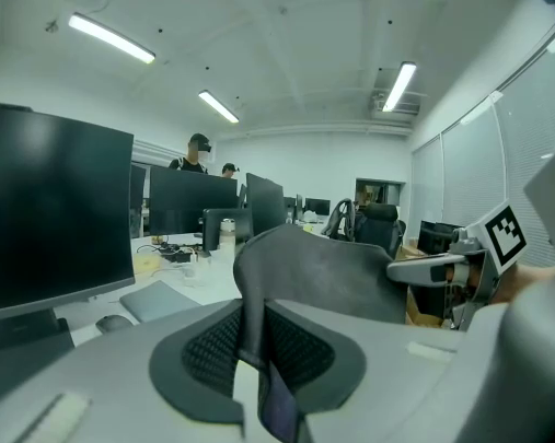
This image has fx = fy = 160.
how far is pixel column 299, row 124 from pixel column 370, row 164 in real life
No need to be exact. 2.0m
What's the difference between how far pixel column 359, row 96 is and how far pixel column 247, row 74 is from the camera? No need to be exact. 0.5m
From the camera, how far is pixel column 370, row 164? No need to be exact. 3.6m
Could you estimate how far pixel column 324, row 82 is from the camera? No need to be exact. 2.8m
Compute the norm of the vector from pixel column 278, row 265 to pixel column 359, row 96. No need to be exact. 4.5m
Which sits further from the lens, pixel column 278, row 265 or pixel column 299, row 124? Pixel column 299, row 124
What's the distance between pixel column 134, row 181 and pixel column 324, row 82? No need to be exact. 3.8m
What is the depth value of pixel column 134, row 181? No need to be exact. 0.6m
